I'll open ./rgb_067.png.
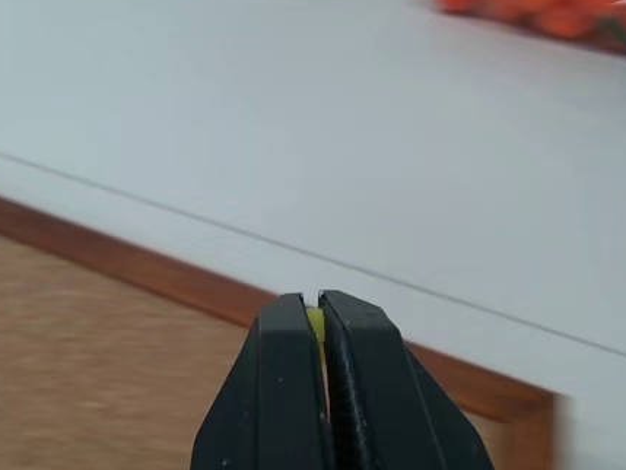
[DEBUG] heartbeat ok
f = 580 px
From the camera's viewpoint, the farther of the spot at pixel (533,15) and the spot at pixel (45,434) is the spot at pixel (533,15).
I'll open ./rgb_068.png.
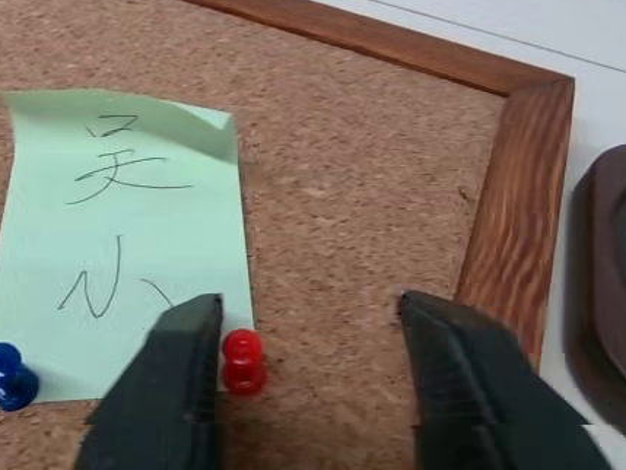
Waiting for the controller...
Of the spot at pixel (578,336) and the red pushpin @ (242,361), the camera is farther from the spot at pixel (578,336).
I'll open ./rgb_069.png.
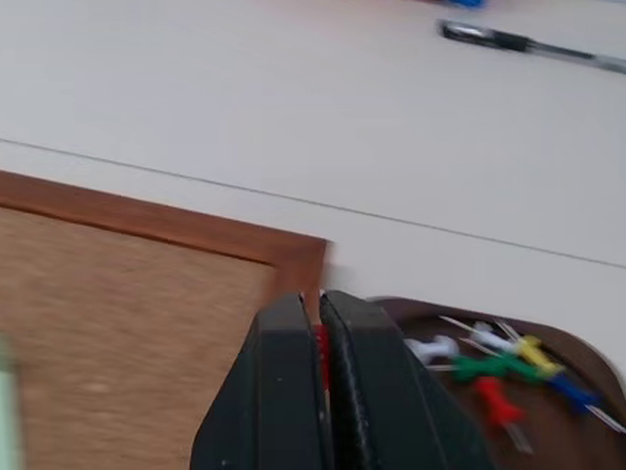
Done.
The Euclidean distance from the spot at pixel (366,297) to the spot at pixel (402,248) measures 3.5 cm.
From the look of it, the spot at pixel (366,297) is 21.4 cm from the camera.
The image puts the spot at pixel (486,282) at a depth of 23.4 cm.
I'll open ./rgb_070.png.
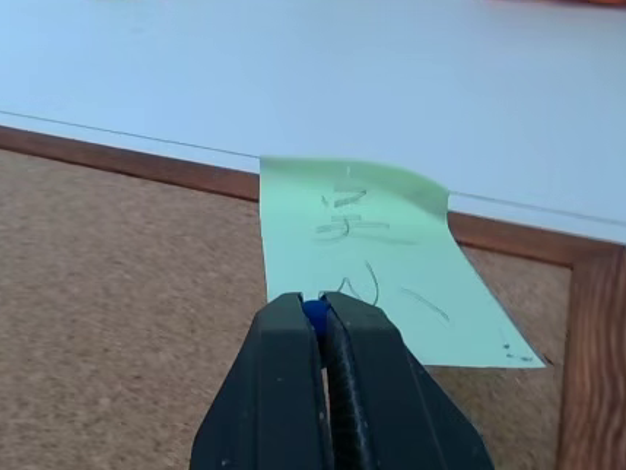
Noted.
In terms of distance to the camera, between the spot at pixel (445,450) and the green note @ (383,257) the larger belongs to the green note @ (383,257).
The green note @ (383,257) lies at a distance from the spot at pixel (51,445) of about 9.9 cm.
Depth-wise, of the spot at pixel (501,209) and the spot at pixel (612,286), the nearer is the spot at pixel (612,286).
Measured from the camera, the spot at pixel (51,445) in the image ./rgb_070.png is 14.2 cm away.
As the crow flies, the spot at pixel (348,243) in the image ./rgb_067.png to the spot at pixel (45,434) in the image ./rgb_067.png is 14.6 cm.
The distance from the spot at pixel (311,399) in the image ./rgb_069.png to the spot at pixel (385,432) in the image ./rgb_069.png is 0.9 cm.
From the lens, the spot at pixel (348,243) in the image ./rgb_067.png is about 25.5 cm away.
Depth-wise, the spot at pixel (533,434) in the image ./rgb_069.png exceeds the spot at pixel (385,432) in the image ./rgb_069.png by 10.3 cm.
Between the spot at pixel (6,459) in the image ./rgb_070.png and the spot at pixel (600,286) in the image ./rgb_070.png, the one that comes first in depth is the spot at pixel (6,459) in the image ./rgb_070.png.
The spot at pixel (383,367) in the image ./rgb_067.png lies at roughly 7.4 cm from the camera.
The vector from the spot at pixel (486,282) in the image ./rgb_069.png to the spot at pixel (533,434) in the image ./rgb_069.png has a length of 7.8 cm.
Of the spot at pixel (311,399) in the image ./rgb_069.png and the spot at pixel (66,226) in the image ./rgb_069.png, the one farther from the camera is the spot at pixel (66,226) in the image ./rgb_069.png.
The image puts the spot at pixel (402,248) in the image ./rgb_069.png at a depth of 24.0 cm.
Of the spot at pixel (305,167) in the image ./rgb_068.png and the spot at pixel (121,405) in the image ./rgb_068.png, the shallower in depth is the spot at pixel (121,405) in the image ./rgb_068.png.
